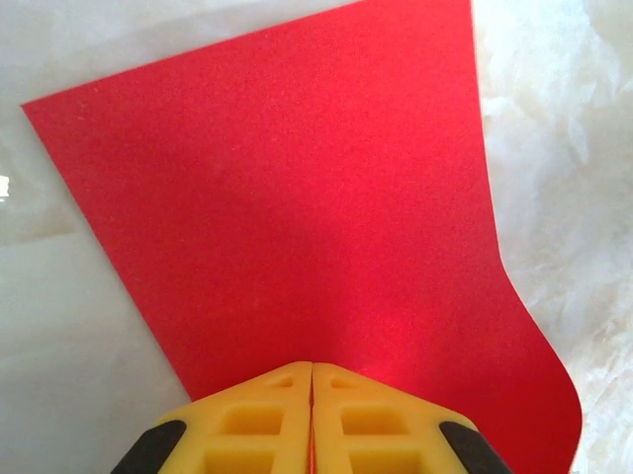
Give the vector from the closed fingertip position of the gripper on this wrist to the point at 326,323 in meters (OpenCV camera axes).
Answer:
(0.003, -0.014, 0.000)

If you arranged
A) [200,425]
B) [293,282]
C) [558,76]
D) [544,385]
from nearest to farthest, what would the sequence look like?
[200,425] < [293,282] < [558,76] < [544,385]

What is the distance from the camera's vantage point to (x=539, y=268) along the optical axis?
131 mm

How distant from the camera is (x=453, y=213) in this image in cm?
10.5

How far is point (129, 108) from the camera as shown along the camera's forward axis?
0.214 ft

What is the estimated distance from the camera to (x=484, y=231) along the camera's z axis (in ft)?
0.367

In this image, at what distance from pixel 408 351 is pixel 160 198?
7.7cm

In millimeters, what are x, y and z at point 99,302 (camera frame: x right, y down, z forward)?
(-38, 11, 70)

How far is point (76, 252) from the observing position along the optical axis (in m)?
0.067

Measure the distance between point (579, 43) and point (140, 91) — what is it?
0.411 ft

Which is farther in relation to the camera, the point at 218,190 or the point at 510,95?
the point at 510,95

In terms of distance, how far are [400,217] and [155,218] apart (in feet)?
0.188

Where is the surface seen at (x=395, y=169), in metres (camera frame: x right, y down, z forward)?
(0.021, -0.017, 0.094)

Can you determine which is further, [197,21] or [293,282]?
[293,282]

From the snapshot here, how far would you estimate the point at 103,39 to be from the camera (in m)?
0.062

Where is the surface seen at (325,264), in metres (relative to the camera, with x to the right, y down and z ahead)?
(0.004, 0.006, 0.091)

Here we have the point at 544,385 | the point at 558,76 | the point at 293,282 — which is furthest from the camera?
the point at 544,385

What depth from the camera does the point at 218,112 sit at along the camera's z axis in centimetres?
7.2

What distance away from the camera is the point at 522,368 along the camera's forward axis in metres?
0.136

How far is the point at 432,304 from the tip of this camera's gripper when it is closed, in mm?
40

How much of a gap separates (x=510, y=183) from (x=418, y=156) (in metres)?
0.038

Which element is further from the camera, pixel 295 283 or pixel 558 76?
pixel 558 76

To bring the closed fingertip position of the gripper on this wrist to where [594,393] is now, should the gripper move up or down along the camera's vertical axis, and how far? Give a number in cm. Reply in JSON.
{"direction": "down", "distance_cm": 3.3}

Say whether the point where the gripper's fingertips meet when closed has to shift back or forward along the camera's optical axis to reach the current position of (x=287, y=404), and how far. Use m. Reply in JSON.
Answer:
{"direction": "back", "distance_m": 0.024}

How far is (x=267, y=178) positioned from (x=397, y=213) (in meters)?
0.035

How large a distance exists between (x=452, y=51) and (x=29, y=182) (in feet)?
0.306

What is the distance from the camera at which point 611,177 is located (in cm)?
13.9
